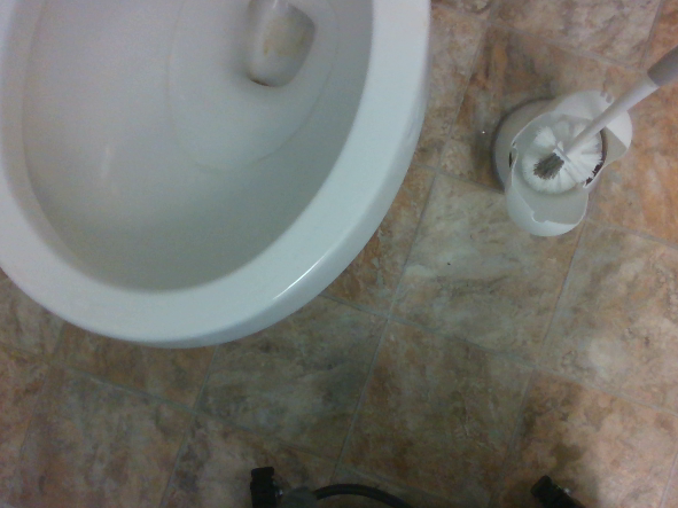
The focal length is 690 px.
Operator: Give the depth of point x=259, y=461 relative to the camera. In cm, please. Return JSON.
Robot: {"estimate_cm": 88.3}
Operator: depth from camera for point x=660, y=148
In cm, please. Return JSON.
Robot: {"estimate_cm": 87.8}
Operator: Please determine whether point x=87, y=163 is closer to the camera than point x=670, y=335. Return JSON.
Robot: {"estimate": true}
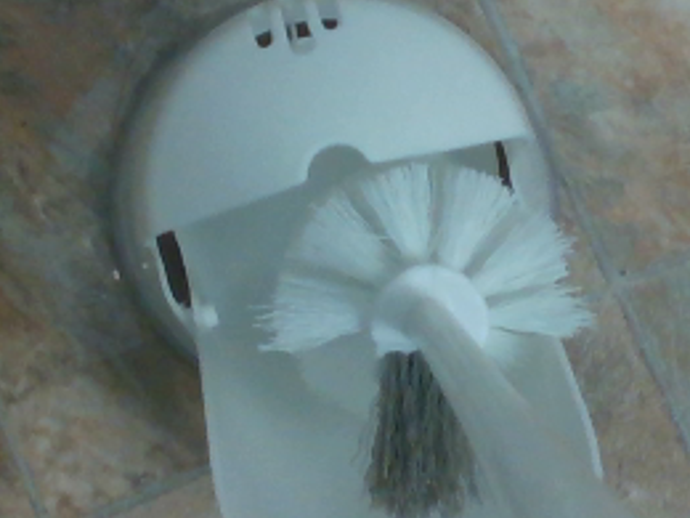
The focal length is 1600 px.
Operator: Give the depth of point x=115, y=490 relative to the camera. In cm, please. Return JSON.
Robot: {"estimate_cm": 50.6}
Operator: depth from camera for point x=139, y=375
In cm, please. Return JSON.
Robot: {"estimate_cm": 50.7}
